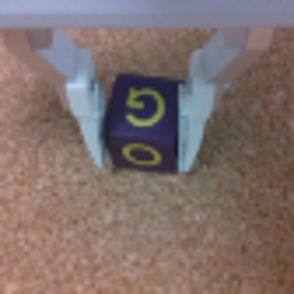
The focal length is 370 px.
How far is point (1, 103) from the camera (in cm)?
22.4
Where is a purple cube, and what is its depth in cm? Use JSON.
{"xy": [141, 120], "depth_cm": 17.5}
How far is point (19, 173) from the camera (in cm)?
20.1
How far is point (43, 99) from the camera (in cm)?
22.2
